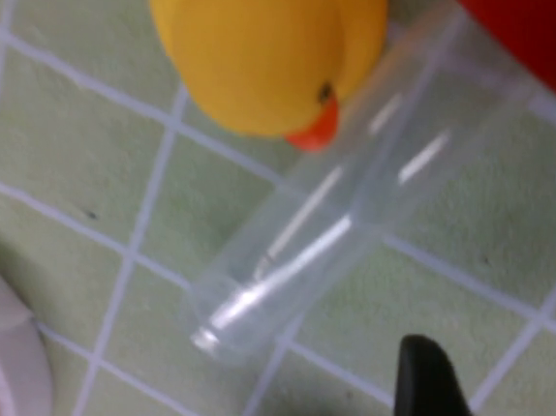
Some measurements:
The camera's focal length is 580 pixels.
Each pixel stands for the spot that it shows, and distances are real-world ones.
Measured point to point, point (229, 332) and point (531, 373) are 0.084 meters apart.
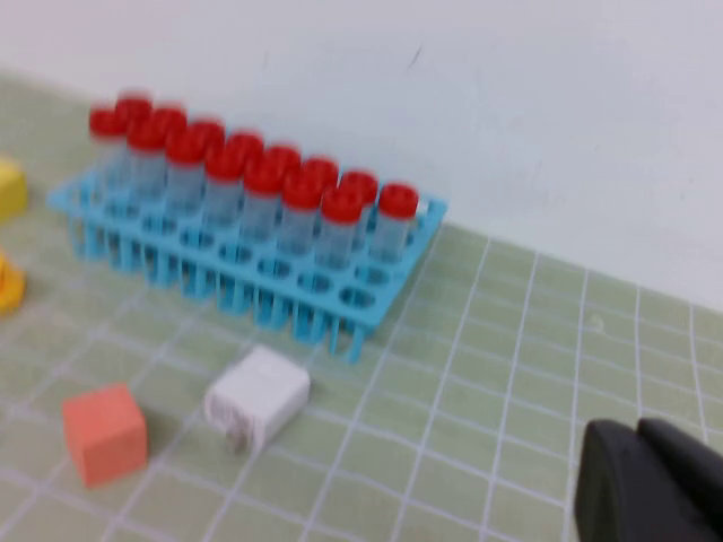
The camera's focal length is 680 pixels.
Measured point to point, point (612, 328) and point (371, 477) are 0.279 meters apart.
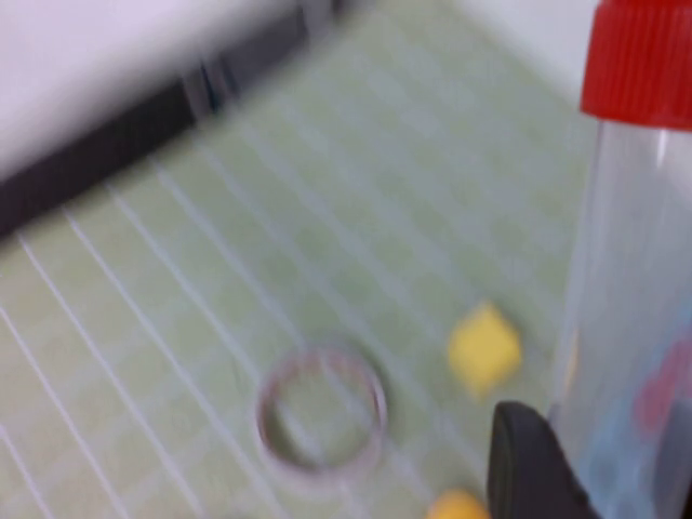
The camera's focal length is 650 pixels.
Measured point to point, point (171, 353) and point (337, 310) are 0.132 meters apart.
